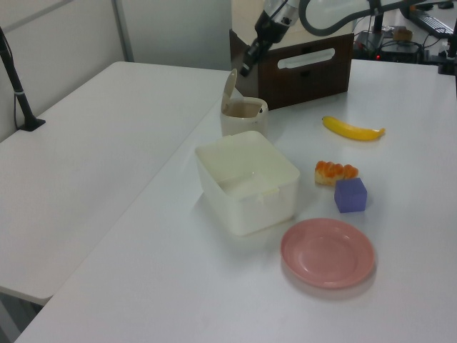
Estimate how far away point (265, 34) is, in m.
1.034
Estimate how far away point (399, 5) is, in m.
0.832
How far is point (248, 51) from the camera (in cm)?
105.3
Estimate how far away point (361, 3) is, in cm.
84.4
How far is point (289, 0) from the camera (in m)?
0.965
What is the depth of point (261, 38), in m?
1.043
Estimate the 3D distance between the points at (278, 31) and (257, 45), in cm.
6.0
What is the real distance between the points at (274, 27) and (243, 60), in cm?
11.9
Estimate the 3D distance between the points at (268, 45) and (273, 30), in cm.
7.1
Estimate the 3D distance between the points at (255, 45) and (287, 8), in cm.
11.9
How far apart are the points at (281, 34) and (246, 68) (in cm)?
13.3
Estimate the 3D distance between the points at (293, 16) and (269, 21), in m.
0.058
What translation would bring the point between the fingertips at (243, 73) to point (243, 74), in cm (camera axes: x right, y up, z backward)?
0.0, -0.7, 1.3
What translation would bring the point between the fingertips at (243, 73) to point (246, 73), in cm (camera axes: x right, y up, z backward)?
0.7, -0.3, 1.3
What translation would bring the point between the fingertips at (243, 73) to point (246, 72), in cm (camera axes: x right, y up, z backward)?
0.7, -0.1, 1.4
